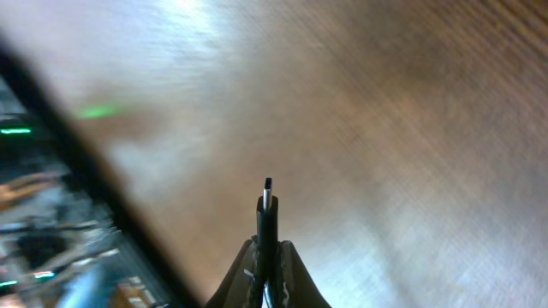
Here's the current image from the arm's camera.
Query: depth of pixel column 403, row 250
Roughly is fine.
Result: 13 cm.
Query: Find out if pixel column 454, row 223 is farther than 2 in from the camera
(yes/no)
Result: Yes.
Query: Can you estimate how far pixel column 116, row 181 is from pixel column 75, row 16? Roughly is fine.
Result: 16 cm.
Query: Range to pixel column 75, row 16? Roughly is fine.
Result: 22 cm.
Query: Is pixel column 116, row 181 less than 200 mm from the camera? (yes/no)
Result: No.
